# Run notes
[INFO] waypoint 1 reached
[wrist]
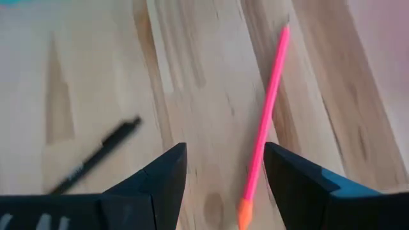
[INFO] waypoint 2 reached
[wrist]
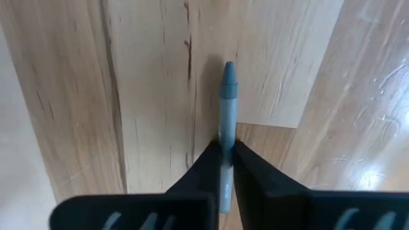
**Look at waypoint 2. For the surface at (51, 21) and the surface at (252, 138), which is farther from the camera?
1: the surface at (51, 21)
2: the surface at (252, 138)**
2: the surface at (252, 138)

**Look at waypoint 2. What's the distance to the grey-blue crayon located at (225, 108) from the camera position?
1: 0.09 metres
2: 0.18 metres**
1: 0.09 metres

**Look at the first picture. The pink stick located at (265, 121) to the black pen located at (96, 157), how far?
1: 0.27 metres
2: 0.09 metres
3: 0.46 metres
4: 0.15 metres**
4: 0.15 metres

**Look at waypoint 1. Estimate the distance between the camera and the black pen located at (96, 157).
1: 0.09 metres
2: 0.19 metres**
2: 0.19 metres

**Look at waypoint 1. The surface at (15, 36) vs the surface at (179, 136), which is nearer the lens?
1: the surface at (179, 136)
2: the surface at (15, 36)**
1: the surface at (179, 136)

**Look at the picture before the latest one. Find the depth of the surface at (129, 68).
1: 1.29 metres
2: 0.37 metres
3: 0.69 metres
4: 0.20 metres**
4: 0.20 metres

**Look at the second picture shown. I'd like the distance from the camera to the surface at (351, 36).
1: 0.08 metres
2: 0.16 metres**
1: 0.08 metres

